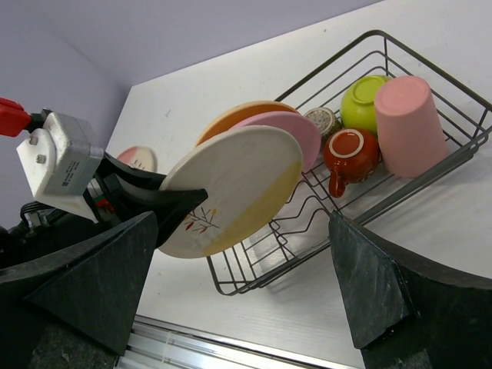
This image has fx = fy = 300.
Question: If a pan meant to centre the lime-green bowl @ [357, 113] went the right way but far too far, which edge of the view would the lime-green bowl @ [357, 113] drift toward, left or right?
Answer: Left

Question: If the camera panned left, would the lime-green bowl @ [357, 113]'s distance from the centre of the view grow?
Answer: Yes

